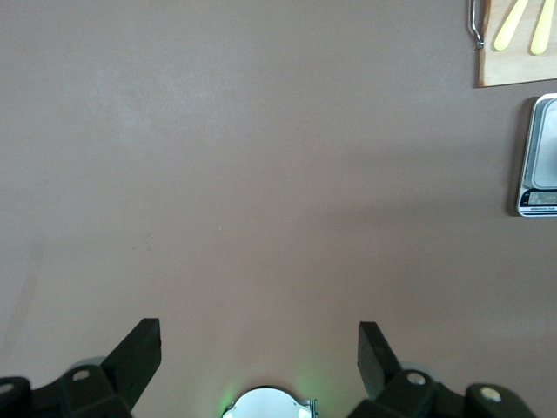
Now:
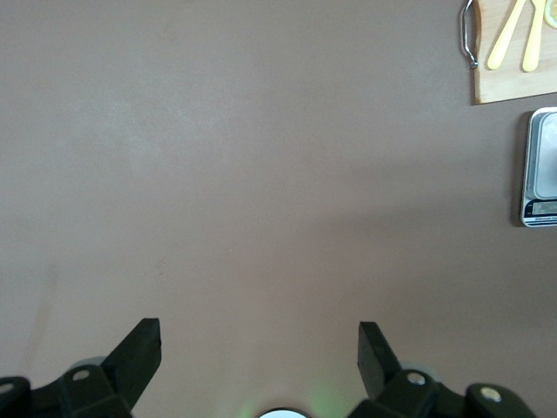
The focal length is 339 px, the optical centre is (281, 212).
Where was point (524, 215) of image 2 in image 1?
[520, 204]
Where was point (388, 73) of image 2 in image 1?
[390, 50]
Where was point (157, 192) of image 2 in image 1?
[146, 165]
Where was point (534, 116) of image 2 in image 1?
[538, 102]
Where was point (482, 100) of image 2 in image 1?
[486, 83]
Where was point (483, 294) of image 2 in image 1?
[473, 282]
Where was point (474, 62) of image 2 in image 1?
[480, 42]
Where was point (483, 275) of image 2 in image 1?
[474, 263]
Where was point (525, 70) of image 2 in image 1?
[532, 53]
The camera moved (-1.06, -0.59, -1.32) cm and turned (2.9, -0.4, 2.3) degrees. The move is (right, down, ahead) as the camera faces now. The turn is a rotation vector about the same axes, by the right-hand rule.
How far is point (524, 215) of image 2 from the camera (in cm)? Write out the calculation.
In image 1: (520, 204)
Lens distortion: small
Without the rotation = (520, 204) rotated by (-2.9, 0.4, -2.3) degrees = (523, 211)
Disparity in y = 211 - 215 = -4 px, too small to triangulate
Depth by eye ≈ 59.0 cm
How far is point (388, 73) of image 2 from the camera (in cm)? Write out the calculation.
In image 1: (390, 50)
Lens distortion: small
Without the rotation = (390, 50) rotated by (-2.9, 0.4, -2.3) degrees = (384, 66)
Disparity in y = 66 - 73 = -7 px, too small to triangulate
Depth by eye ≈ 56.2 cm
